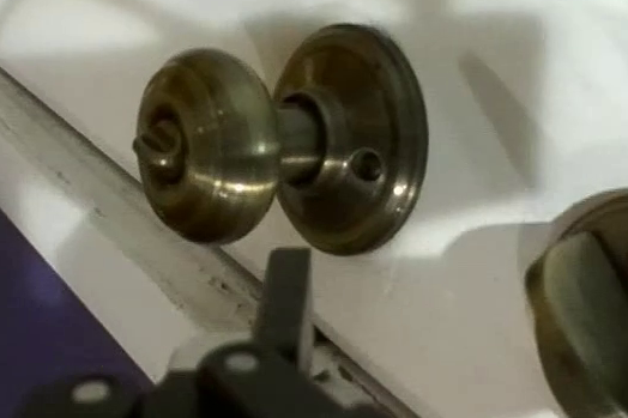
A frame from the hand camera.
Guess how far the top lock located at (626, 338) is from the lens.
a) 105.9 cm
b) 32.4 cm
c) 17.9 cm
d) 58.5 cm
c)
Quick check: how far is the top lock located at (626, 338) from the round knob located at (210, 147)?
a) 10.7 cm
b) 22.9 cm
a)
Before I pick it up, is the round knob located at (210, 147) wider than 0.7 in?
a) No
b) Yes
b)
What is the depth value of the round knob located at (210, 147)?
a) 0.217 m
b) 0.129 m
a)
